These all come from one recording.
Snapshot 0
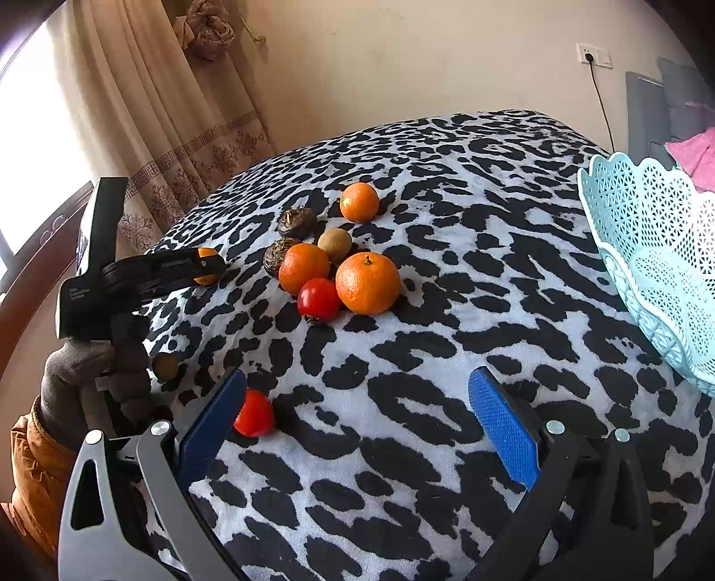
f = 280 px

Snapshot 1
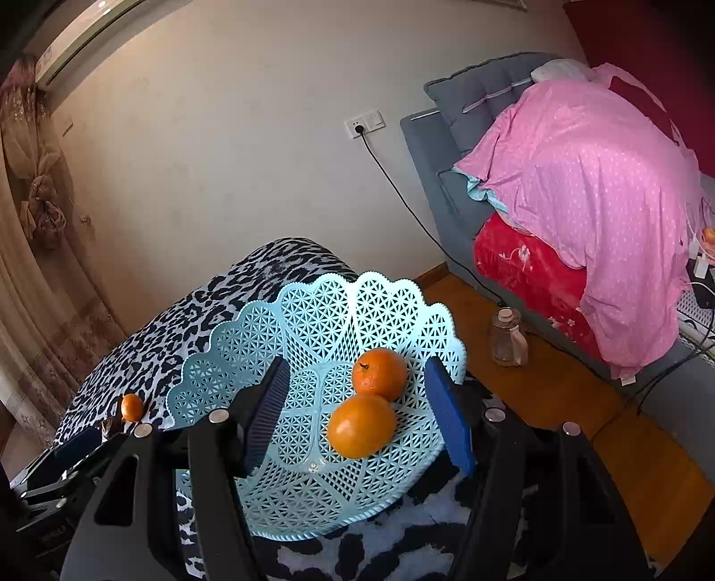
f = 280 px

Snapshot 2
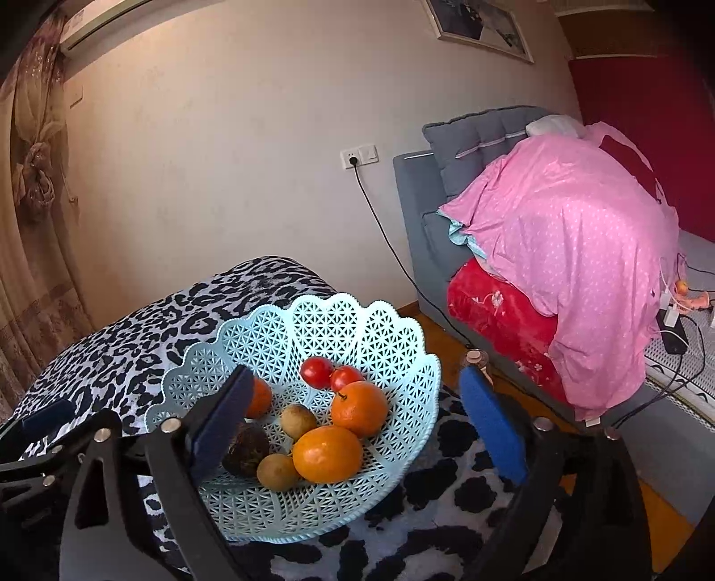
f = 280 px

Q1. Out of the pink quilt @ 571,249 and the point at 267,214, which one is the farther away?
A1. the point at 267,214

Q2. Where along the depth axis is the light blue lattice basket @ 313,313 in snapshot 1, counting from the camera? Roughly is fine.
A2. 25 cm

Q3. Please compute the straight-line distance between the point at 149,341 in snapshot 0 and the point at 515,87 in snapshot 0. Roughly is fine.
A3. 128 cm

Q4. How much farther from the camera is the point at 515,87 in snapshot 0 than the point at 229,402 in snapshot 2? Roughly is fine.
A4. 61 cm

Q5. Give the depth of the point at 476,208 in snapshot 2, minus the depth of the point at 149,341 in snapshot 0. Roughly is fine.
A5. 79 cm

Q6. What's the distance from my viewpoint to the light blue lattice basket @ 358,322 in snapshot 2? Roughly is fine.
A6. 24 cm

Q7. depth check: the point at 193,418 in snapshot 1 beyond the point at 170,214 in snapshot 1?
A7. no

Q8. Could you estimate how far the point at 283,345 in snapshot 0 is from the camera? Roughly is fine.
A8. 18 cm

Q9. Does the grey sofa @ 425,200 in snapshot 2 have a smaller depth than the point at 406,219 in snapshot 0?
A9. no

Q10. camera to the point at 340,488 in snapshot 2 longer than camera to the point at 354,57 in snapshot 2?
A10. no

